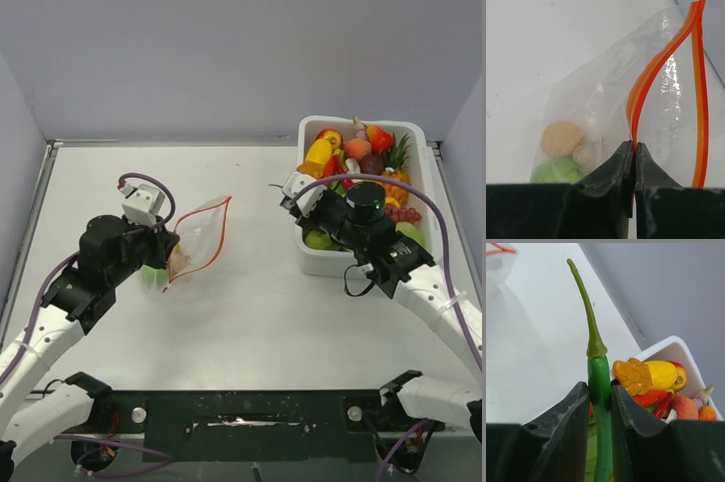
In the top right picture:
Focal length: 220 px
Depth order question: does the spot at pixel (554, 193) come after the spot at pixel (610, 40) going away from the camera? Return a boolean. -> false
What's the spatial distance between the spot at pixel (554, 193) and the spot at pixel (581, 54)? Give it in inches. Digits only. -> 16.6
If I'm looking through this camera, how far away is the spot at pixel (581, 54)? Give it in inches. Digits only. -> 17.0
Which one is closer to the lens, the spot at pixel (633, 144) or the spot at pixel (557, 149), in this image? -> spot at pixel (633, 144)
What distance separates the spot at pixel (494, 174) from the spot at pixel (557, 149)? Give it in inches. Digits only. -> 3.9
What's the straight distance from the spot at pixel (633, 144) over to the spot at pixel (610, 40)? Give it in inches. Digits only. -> 14.0
